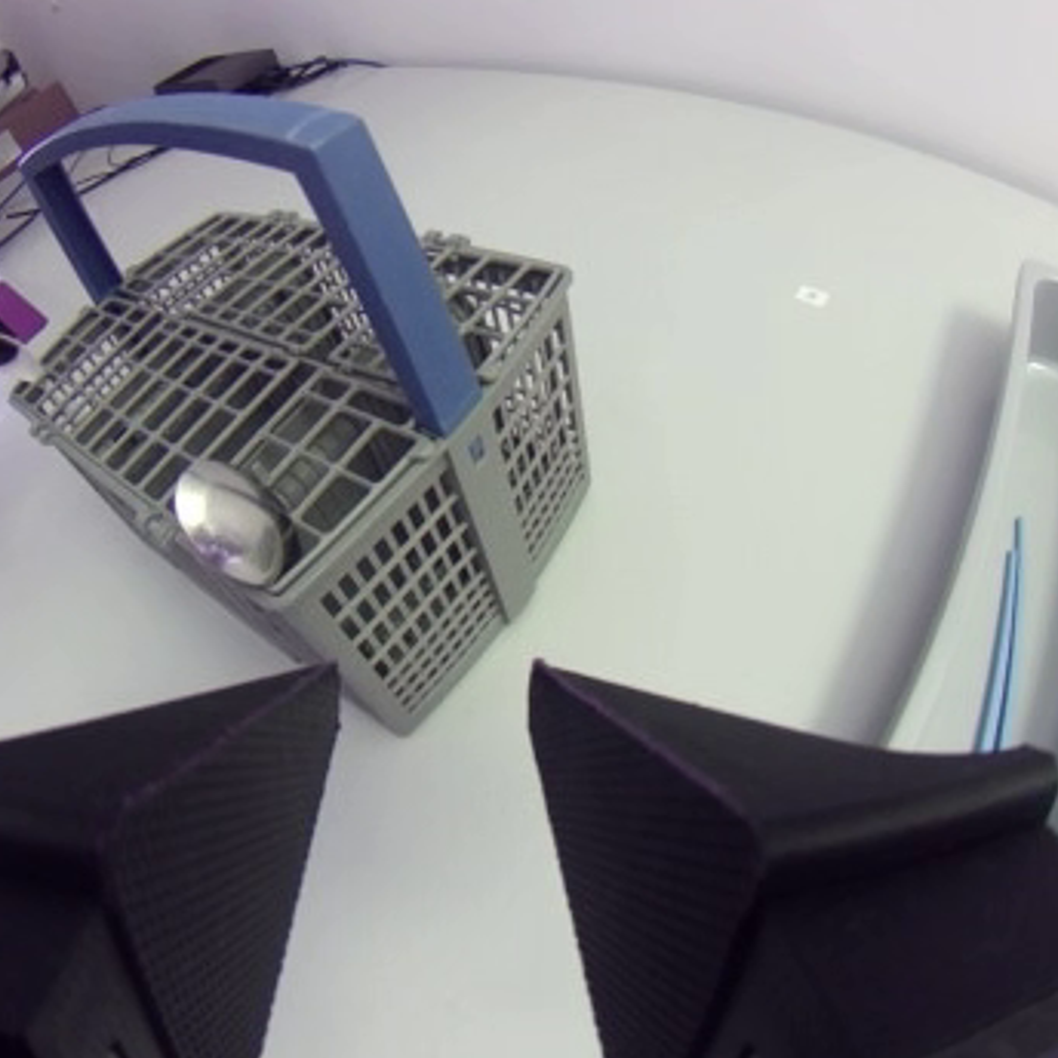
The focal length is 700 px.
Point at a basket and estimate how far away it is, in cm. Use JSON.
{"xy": [229, 361], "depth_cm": 24.1}
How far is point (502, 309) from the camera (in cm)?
22.5
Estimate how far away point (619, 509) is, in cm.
30.6
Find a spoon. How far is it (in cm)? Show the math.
Pixel: (229, 512)
Edges: (199, 556), (267, 489)
Size in the image = sqrt((267 - 199)**2 + (556 - 489)**2) = 95 px
Physical size ~ 2.5 cm
Distance = focal length * physical size / size in the image = 700 * 2.5 / 95 = 18.4 cm
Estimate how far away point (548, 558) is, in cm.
29.7
